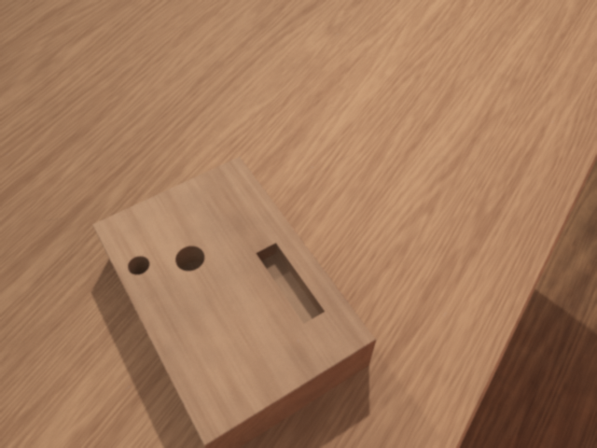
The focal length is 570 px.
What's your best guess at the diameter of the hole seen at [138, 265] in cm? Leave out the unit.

1.4

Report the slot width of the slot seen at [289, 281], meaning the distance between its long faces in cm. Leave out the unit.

1.5

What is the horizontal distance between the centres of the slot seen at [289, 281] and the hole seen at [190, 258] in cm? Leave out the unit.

6.5

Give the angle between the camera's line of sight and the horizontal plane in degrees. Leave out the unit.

56

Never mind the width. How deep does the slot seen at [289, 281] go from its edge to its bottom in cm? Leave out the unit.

1.3

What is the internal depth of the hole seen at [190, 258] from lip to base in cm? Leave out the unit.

2.0

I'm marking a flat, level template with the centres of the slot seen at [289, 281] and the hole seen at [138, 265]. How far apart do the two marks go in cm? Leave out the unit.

9.5

